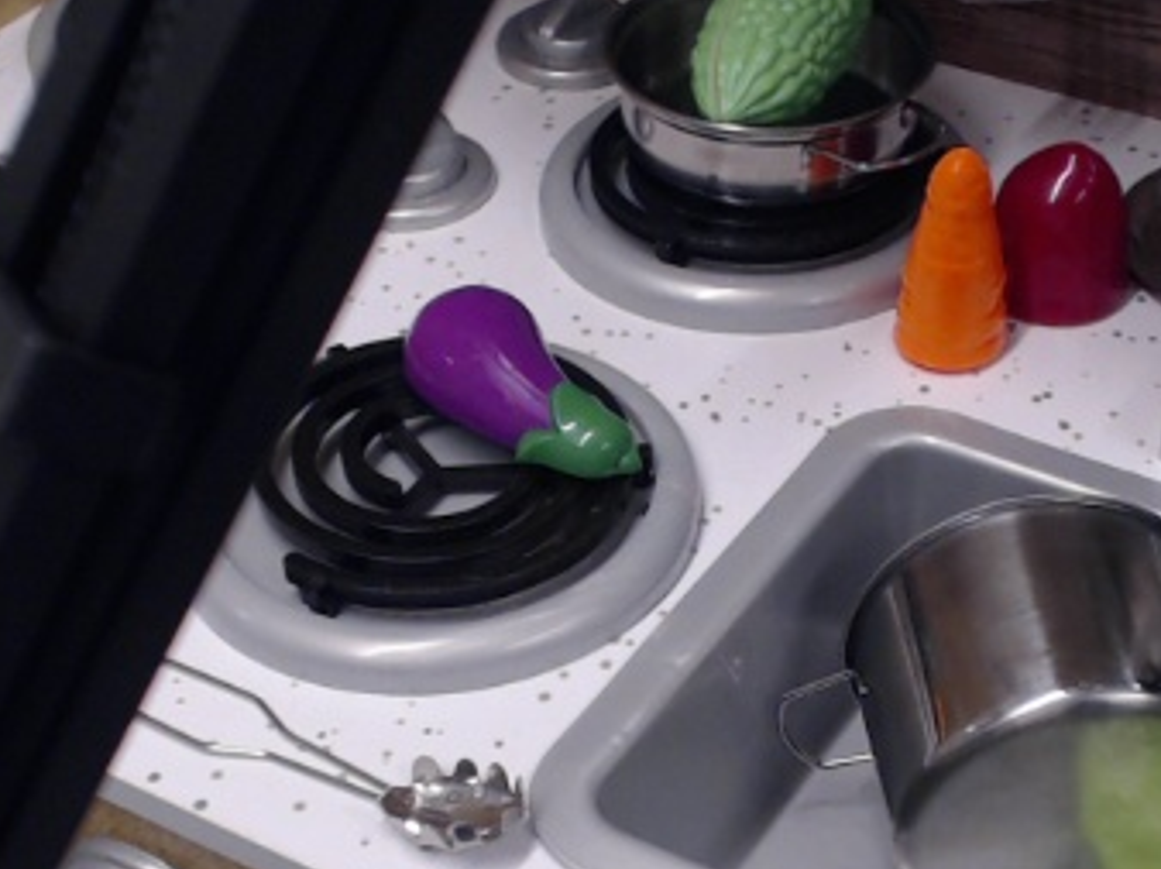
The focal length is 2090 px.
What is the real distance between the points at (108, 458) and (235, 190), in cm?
2.2
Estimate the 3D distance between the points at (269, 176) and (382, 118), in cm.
1.0
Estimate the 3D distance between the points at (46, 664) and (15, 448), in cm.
1.9
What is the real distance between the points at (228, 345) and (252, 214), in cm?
1.0
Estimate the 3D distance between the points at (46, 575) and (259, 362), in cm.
2.3
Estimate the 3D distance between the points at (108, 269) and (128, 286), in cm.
0.2
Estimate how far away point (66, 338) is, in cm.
15.1
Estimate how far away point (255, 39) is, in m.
0.15
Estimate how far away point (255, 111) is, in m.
0.15
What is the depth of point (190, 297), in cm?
15.4
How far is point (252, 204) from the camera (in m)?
0.15
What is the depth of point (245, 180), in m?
0.15
